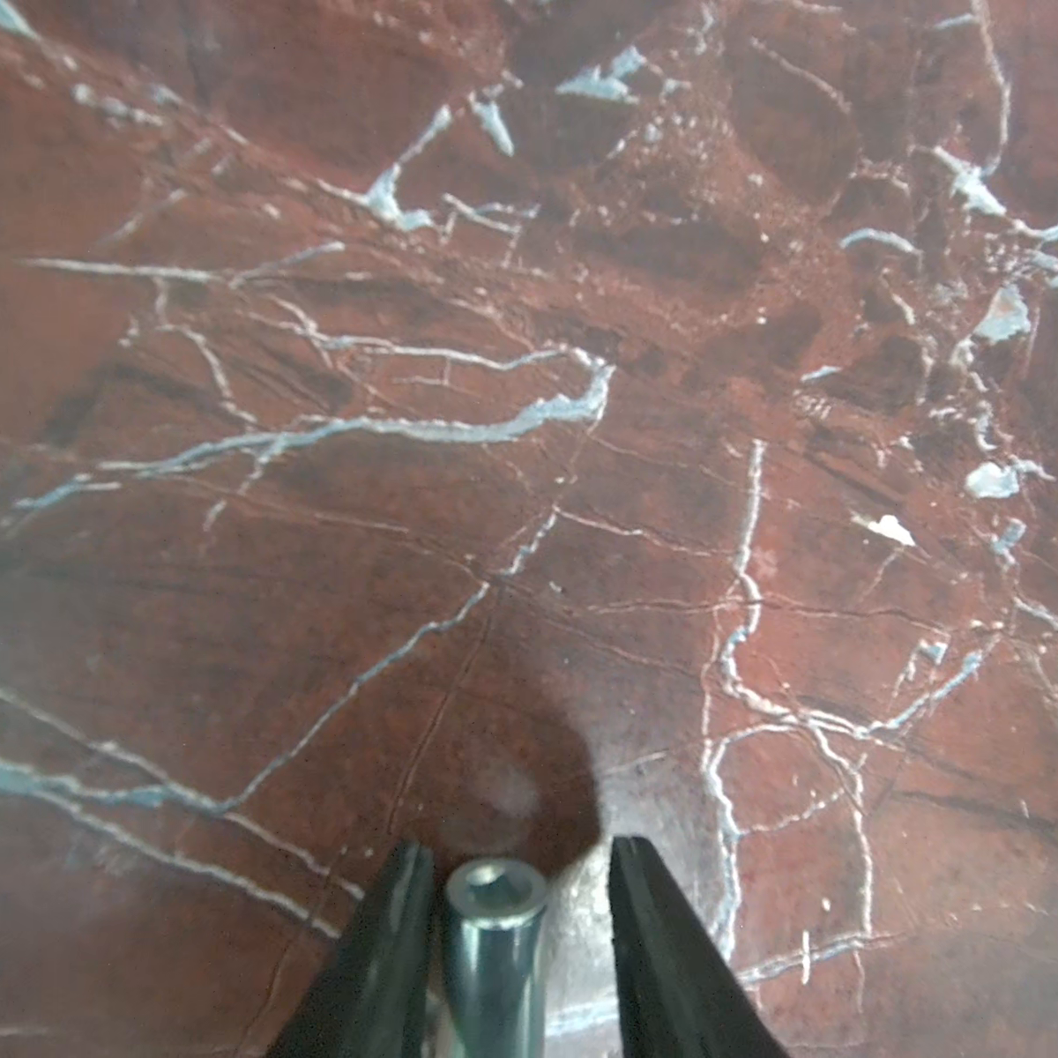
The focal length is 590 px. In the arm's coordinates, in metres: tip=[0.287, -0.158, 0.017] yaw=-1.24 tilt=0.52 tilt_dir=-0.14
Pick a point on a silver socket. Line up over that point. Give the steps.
Silver socket: pixel (492, 923)
Going straight down, the gripper lands at: (519, 861)
Error right in the image ≈ -0.006 m
Error up in the image ≈ -0.004 m
Image right, in the arm's axes = (cos(yaw), sin(yaw)) = (cos(-1.24), sin(-1.24)) = (0.325, -0.946)
Image up, in the arm's axes = (-sin(yaw), cos(yaw)) = (0.946, 0.325)
Move = error right * image right + error up * image up = -0.006 * (0.325, -0.946) + (-0.004) * (0.946, 0.325) = (-0.006, 0.004) m
New position = tip + move = (0.287, -0.158) + (-0.006, 0.004) = (0.281, -0.154) m
Length of the move = sqrt((-0.006)^2 + 0.004^2) = 0.007 m
Lined up before moving (within 0.02 m)? 0.007 < 0.02, so yes
